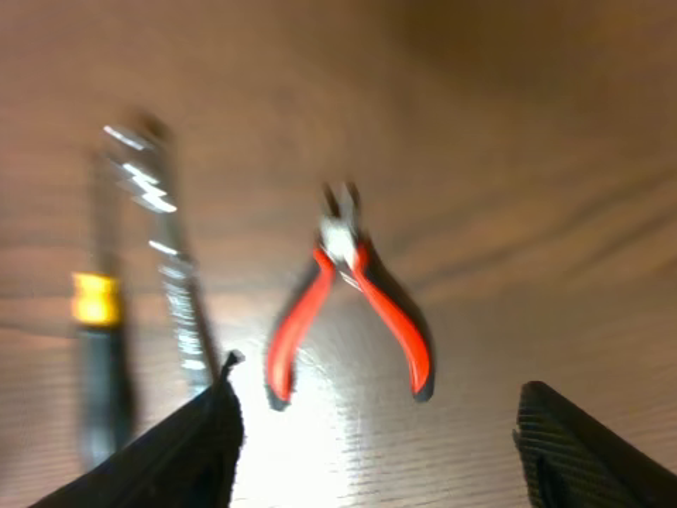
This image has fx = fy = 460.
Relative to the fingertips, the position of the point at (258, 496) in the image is lower.
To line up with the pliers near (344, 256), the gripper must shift left.
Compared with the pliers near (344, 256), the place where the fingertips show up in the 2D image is lower.
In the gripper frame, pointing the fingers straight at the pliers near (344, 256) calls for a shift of 2 cm left and 3 cm down.
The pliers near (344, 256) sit 24 cm from the camera.
